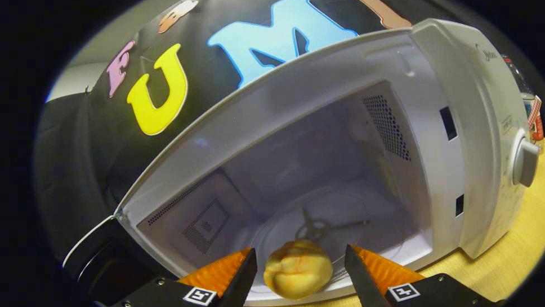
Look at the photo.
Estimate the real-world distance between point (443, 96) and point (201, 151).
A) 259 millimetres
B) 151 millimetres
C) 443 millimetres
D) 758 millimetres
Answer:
B) 151 millimetres
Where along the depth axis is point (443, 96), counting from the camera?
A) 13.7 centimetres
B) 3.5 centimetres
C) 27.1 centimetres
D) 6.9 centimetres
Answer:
D) 6.9 centimetres
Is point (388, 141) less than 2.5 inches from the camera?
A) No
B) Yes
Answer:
A) No
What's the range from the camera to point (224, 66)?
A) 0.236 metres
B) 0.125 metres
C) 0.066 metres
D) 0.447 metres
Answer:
D) 0.447 metres
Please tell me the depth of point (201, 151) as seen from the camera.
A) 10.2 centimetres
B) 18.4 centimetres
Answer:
A) 10.2 centimetres
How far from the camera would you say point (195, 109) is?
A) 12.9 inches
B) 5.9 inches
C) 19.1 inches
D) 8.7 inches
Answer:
C) 19.1 inches
